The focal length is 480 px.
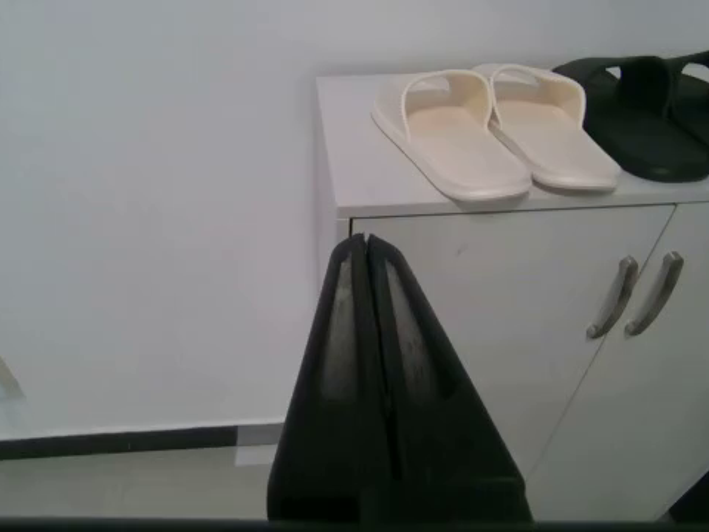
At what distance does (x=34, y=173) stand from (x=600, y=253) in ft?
1.895

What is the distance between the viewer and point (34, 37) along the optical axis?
0.449 m

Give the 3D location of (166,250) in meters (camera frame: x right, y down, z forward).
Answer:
(-0.246, -0.020, 0.616)

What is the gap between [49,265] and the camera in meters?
0.605

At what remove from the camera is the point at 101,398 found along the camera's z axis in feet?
2.563

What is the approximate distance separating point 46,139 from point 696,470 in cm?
88.9

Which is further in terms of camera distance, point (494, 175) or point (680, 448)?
point (680, 448)

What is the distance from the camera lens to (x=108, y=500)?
81.4cm

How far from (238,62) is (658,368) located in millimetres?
516

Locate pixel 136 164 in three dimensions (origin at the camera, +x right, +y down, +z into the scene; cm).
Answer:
(-25.1, -11.6, 54.1)

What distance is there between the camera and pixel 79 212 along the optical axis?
0.564 m

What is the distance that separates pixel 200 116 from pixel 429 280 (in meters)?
0.327

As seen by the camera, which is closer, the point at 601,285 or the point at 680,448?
the point at 601,285

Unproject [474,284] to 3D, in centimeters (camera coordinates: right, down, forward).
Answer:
(8.9, 1.4, 36.7)

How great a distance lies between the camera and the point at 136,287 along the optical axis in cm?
64.7

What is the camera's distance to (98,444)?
84.3 cm

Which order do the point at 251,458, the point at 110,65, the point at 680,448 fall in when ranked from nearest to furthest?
the point at 110,65 → the point at 680,448 → the point at 251,458

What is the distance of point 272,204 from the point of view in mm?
595

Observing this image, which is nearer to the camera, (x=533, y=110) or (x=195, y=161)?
(x=533, y=110)

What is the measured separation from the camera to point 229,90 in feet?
1.672

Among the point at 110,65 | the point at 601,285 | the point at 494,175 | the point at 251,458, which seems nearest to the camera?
the point at 494,175

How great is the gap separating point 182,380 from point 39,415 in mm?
266

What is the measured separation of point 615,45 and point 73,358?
83.4 centimetres
